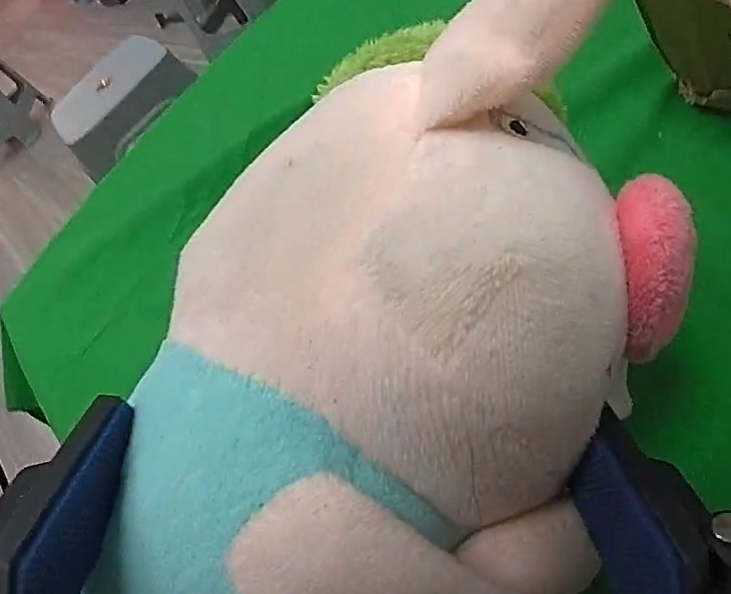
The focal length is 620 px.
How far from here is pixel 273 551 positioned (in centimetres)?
10.2

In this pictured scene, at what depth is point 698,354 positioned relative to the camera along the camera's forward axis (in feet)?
0.688

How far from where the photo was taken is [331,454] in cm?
11.2

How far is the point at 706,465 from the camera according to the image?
0.617 ft

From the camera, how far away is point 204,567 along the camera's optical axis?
10.5 cm

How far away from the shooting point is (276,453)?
0.372 feet

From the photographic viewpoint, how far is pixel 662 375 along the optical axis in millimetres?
212

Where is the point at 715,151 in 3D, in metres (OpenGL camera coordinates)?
(0.160, 0.062, -0.244)

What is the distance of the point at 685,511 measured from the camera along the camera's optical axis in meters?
0.101

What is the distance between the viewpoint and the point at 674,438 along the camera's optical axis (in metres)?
0.199
